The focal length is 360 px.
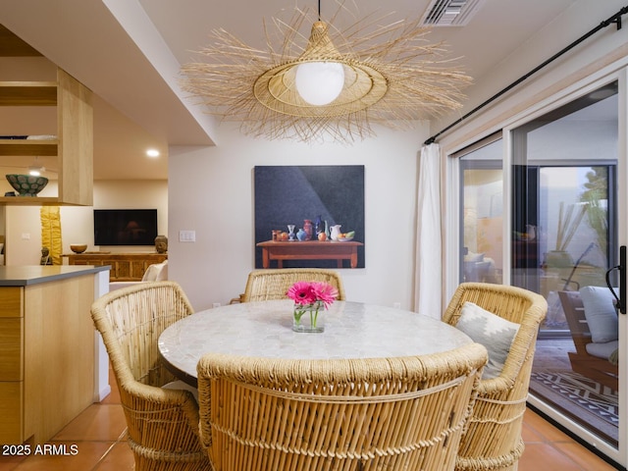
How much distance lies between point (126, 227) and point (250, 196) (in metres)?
4.74

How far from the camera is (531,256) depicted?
7.81 ft

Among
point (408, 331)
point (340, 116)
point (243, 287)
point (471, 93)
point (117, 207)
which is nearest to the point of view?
point (408, 331)

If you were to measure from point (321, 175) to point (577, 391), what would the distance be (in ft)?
8.69

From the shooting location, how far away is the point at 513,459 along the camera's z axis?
1141 mm

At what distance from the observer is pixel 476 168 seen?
3.17 metres

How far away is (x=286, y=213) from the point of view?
145 inches

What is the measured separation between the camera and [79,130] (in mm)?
2445

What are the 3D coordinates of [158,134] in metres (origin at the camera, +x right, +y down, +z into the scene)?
(-1.47, -0.95, 3.39)

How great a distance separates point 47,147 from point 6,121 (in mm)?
2050

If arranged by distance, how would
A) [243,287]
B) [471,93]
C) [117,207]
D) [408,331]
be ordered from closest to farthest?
1. [408,331]
2. [471,93]
3. [243,287]
4. [117,207]

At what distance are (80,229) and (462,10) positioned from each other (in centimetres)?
778

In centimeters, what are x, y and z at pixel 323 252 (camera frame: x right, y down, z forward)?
(10, 18, 372)

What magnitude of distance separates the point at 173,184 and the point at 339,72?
288 centimetres

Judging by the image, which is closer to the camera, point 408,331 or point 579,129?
point 408,331

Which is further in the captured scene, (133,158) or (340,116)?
(133,158)

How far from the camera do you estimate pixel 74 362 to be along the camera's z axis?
214cm

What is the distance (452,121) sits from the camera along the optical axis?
329cm

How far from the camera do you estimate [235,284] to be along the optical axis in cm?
371

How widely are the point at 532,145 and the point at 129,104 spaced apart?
2.83m

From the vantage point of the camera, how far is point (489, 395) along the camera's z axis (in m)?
1.13

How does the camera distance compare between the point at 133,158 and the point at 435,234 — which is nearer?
the point at 435,234

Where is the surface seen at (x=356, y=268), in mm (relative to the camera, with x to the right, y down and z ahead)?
(444, 342, 3729)
